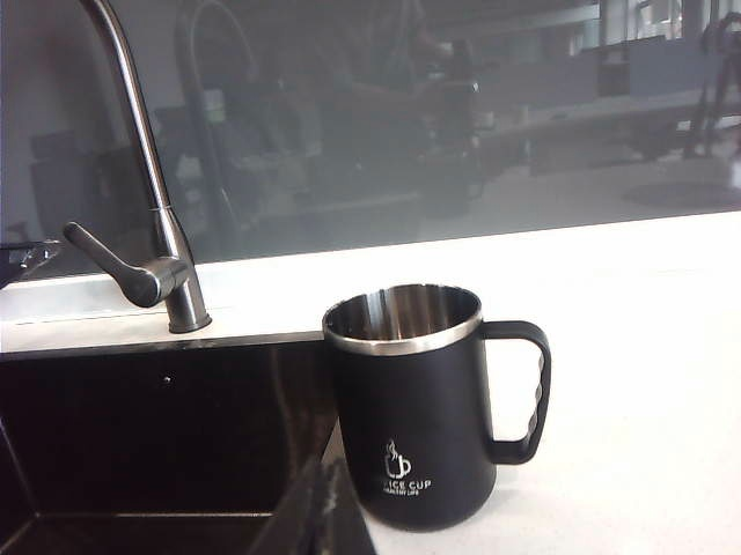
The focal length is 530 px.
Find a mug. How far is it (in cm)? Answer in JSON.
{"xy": [418, 405], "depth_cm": 24.6}
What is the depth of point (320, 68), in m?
0.58
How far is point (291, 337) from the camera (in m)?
0.53
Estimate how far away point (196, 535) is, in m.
0.55
